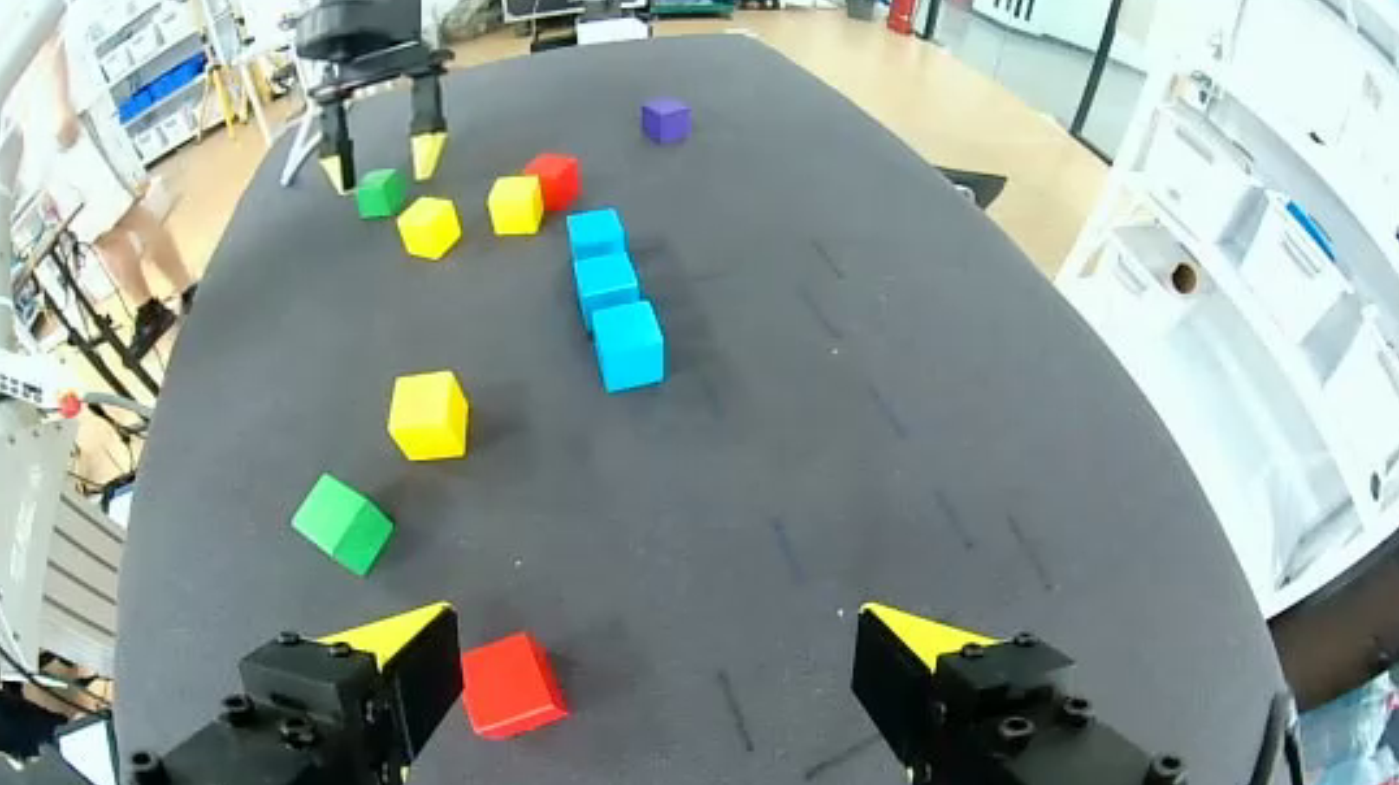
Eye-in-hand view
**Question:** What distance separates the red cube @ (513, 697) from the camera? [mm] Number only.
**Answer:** 164

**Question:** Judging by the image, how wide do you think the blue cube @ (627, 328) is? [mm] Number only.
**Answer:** 30

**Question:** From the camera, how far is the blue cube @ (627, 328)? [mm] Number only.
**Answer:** 261

